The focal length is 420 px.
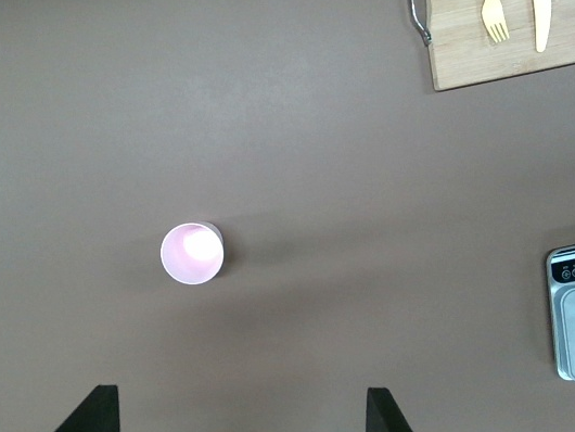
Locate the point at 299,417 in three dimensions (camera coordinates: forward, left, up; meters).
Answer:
(0.628, -0.019, -0.308)

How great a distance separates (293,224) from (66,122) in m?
0.34

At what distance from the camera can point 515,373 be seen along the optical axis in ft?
2.08

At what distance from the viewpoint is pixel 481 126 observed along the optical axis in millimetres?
586

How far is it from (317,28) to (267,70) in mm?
83

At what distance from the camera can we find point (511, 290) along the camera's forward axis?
61.7 centimetres

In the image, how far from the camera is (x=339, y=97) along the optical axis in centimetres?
57.2

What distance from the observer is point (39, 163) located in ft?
1.85

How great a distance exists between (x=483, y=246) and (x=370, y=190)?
0.603 feet

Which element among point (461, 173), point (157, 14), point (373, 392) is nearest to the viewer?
point (373, 392)

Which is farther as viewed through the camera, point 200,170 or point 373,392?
point 200,170

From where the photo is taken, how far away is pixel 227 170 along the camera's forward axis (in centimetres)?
57.8

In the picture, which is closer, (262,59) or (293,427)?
(262,59)

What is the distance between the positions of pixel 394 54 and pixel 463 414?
1.765 feet

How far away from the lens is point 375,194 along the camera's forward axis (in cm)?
59.1

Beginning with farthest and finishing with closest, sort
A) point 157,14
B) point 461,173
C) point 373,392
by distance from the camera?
point 461,173 → point 157,14 → point 373,392

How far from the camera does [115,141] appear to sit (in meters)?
0.56

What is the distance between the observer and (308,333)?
0.61m

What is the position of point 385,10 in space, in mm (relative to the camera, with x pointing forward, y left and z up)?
(562, -127, 266)

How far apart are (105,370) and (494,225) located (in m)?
0.60

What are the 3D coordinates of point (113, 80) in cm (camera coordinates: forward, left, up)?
(55.5, 23.1, 17.9)

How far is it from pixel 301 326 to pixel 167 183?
27.8cm
